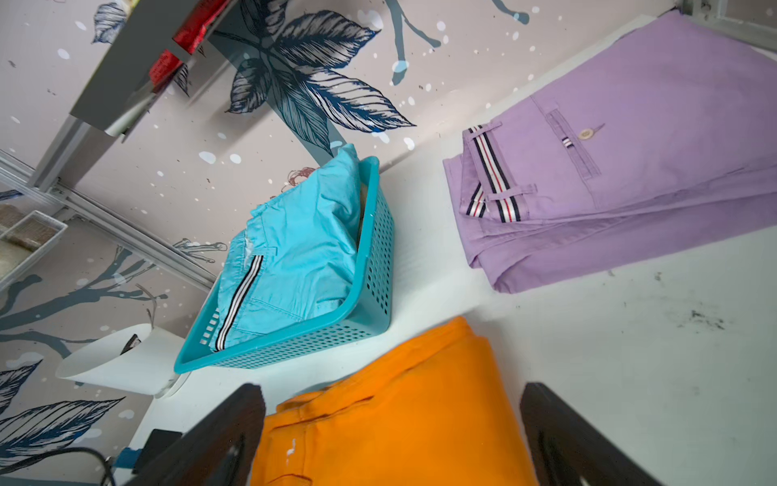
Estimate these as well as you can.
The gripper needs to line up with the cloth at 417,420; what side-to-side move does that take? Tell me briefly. The TCP must translate sideways to align with the cloth at 417,420, by 23 millimetres right.
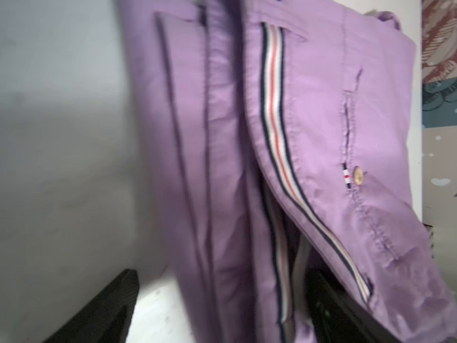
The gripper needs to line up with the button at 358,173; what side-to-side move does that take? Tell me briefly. The TCP must translate sideways to align with the button at 358,173, by 101 millimetres right.
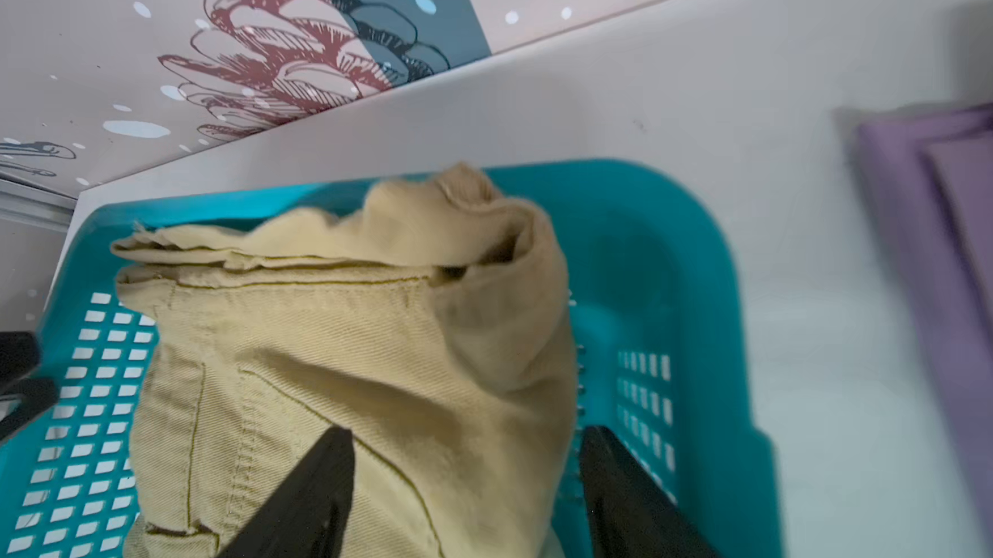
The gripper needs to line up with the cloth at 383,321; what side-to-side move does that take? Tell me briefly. The TCP must translate sideways to align with the cloth at 383,321, by 31 millimetres left.
